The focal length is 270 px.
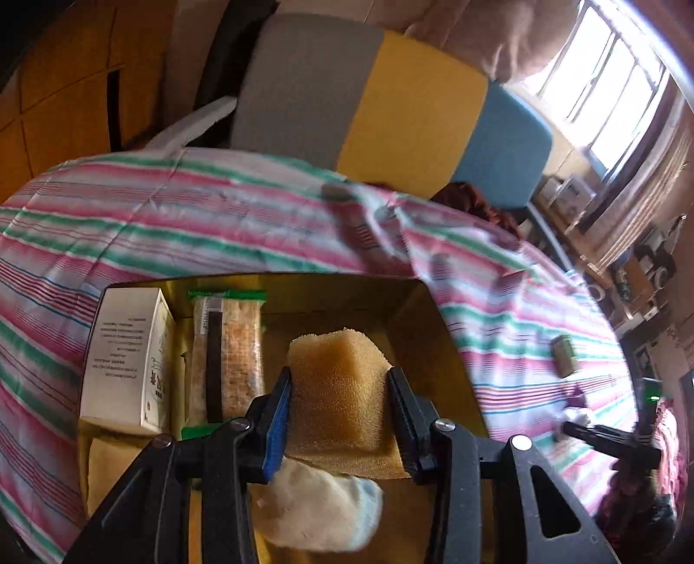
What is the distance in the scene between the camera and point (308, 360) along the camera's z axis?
4.42 inches

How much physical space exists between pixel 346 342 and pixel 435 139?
0.84 m

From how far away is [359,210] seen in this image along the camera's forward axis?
323 mm

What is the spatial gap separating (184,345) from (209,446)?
151 mm

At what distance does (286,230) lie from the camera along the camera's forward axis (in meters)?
0.29

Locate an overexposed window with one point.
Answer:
[607,78]

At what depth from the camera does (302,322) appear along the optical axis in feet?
0.75

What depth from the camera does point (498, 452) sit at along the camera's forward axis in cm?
6.3

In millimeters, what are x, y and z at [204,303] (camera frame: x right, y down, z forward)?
(-97, 1, 172)

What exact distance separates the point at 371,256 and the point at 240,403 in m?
0.21

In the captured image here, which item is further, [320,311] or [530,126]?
[530,126]

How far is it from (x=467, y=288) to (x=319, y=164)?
0.65m

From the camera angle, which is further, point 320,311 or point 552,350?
point 552,350

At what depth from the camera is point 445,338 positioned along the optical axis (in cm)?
20.6

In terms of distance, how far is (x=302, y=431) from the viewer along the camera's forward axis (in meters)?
0.09

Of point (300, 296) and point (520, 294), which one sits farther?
point (520, 294)

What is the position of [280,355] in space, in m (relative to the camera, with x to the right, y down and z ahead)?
(-0.048, 0.042, 0.207)

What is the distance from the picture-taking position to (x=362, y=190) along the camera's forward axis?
35.9 cm
